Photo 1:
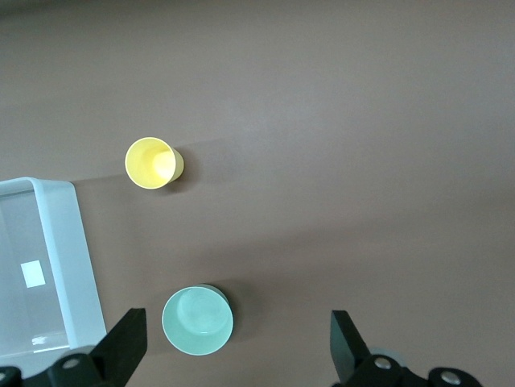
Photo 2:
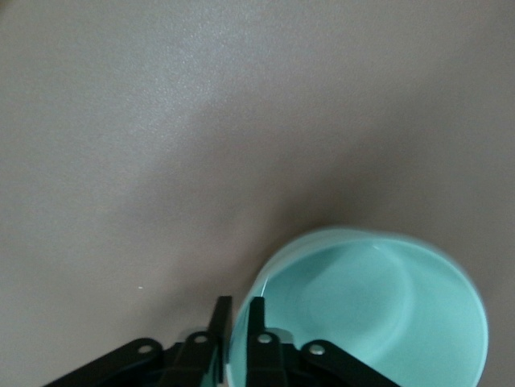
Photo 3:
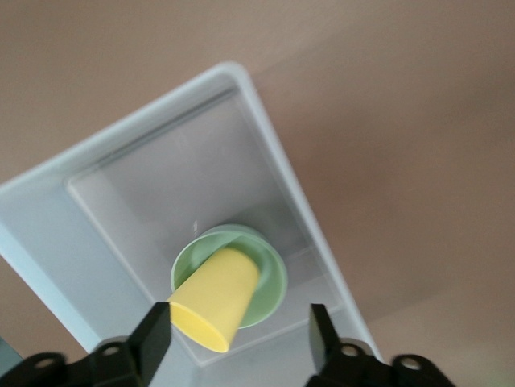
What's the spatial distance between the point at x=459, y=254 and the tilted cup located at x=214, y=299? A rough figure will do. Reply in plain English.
Straight-line distance, the point at x=459, y=254 to the tilted cup located at x=214, y=299: 12 inches.
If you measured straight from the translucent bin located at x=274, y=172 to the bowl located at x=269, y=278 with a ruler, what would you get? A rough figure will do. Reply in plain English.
Between the translucent bin located at x=274, y=172 and the bowl located at x=269, y=278, the distance is 5 inches.
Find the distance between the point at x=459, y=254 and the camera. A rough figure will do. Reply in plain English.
Seen from the camera, the point at x=459, y=254 lies at a depth of 15 inches.
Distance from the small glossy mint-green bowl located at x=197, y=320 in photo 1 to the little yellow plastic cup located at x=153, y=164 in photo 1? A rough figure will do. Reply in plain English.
The distance separating the little yellow plastic cup located at x=153, y=164 in photo 1 and the small glossy mint-green bowl located at x=197, y=320 in photo 1 is roughly 12 inches.
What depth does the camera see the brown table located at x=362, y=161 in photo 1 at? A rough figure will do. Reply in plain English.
The camera sees the brown table located at x=362, y=161 in photo 1 at a depth of 21 inches.
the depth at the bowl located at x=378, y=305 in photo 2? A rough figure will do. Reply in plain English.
The camera sees the bowl located at x=378, y=305 in photo 2 at a depth of 7 inches.
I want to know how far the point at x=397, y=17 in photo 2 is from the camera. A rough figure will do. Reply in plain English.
The distance from the camera to the point at x=397, y=17 in photo 2 is 6 inches.
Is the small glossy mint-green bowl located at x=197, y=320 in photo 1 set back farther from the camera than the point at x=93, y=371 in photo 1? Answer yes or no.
Yes.
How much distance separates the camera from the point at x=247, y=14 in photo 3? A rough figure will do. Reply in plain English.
The point at x=247, y=14 in photo 3 sits 11 inches from the camera.
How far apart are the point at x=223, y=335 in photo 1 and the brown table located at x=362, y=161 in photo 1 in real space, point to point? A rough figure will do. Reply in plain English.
As the crow flies, the point at x=223, y=335 in photo 1 to the brown table located at x=362, y=161 in photo 1 is 15 inches.
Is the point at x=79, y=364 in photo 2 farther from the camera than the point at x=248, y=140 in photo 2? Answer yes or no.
Yes.
